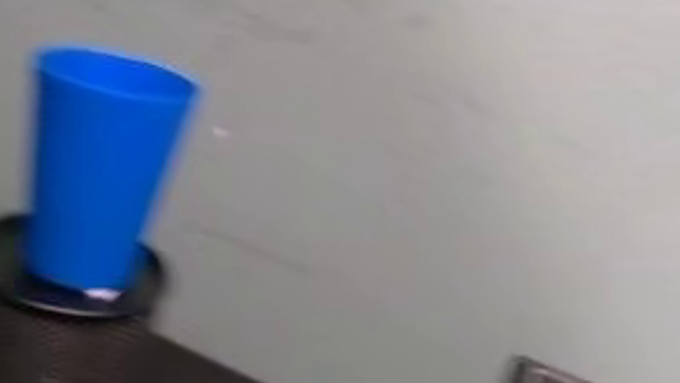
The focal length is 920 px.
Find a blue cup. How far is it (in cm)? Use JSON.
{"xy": [112, 112], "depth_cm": 31.9}
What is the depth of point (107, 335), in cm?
34.2
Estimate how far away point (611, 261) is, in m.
0.67
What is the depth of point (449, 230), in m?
0.71
